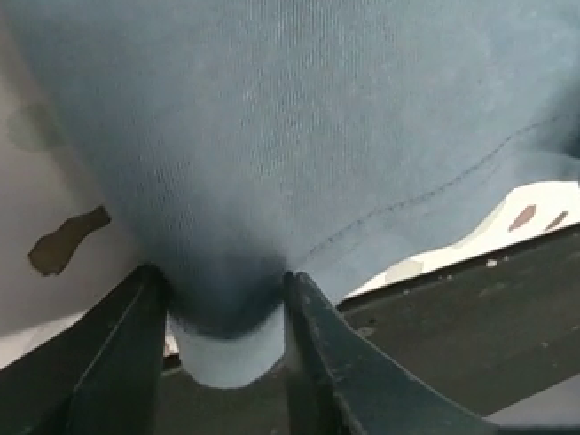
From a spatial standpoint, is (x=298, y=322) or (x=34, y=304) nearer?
(x=298, y=322)

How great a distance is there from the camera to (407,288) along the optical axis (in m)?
0.21

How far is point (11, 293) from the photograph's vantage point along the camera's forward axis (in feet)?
0.43

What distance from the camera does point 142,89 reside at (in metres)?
0.11

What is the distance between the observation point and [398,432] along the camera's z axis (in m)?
0.07

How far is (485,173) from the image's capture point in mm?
175

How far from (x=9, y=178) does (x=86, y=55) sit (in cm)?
2.7

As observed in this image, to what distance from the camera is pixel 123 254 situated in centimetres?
14.0

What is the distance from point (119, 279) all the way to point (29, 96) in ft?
0.17

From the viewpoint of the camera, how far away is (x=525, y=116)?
0.17m

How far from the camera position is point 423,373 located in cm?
24.8

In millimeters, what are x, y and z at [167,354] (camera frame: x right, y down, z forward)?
(-30, 33, 172)

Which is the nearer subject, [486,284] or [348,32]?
[348,32]

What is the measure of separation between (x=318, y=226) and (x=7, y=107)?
7.3 cm

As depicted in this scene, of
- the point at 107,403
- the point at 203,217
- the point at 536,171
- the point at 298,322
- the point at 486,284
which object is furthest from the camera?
the point at 486,284

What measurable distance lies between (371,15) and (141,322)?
68 millimetres

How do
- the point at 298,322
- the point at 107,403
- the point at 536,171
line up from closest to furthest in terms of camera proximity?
the point at 107,403
the point at 298,322
the point at 536,171

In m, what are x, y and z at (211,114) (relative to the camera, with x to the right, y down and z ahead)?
(-0.014, -0.018, 0.121)

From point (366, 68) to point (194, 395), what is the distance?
100mm

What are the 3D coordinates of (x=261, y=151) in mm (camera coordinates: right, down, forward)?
(-6, -13, 133)

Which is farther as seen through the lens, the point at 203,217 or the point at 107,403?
the point at 203,217

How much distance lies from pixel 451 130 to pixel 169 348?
8.4cm

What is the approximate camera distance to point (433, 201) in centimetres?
17.2
